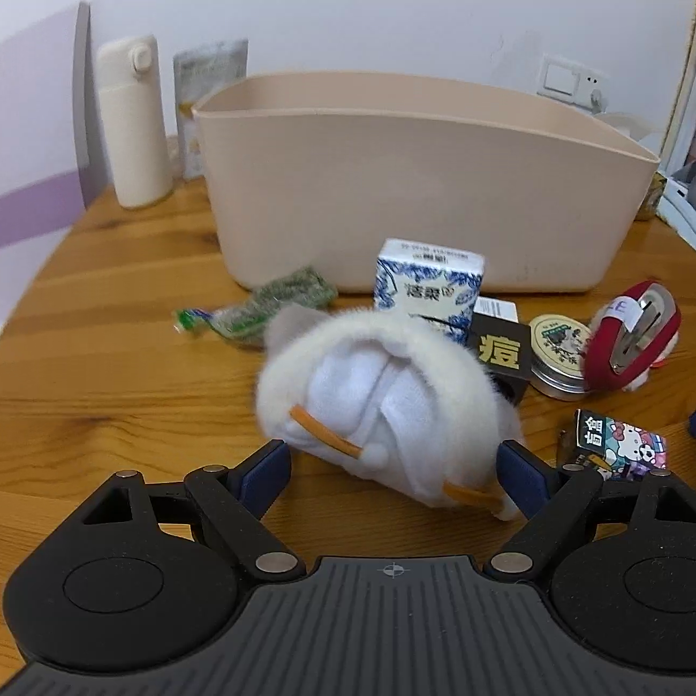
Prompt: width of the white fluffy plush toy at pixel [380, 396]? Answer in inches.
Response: Around 2.5 in across.

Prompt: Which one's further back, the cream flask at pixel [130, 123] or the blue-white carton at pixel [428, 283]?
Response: The cream flask is deeper.

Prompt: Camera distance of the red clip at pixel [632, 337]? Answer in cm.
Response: It's 19.8 cm away.

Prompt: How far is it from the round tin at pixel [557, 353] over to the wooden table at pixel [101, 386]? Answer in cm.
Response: Looks like 25.7 cm.

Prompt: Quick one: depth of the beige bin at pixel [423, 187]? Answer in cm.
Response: Its depth is about 19.0 cm.

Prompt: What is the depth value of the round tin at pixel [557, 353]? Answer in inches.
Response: Close to 8.1 in.

